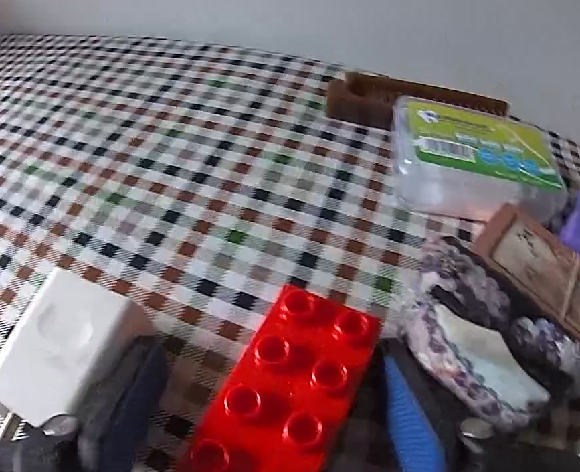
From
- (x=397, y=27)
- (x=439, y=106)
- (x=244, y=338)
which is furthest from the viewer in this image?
(x=397, y=27)

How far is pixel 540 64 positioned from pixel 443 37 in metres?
0.06

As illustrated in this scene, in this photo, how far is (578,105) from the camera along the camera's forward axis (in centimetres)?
18.2

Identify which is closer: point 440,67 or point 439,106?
point 439,106

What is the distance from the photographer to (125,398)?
0.272 feet

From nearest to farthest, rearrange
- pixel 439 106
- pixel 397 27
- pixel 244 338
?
1. pixel 244 338
2. pixel 439 106
3. pixel 397 27

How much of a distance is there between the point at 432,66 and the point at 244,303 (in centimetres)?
16.4

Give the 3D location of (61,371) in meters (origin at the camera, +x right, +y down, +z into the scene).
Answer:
(-0.055, 0.033, 0.087)

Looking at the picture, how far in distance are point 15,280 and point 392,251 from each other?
0.13m

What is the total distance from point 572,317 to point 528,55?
142 mm

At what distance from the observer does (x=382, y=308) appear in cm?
12.3

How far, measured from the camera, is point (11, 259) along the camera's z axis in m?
0.12

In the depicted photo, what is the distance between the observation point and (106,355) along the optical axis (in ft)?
0.31

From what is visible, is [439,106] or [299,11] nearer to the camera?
[439,106]

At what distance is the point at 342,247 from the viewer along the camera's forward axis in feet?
0.44

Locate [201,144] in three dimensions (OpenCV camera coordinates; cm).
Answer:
(-3.5, -3.6, 15.9)

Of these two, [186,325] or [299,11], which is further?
[299,11]

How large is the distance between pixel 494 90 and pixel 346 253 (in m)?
0.14

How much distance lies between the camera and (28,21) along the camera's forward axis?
244 millimetres

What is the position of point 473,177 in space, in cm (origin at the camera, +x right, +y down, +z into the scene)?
(6.2, -2.0, 12.9)

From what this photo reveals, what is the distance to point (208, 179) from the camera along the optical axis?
14.8cm

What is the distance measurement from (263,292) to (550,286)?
89mm

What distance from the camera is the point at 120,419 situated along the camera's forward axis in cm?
7.7
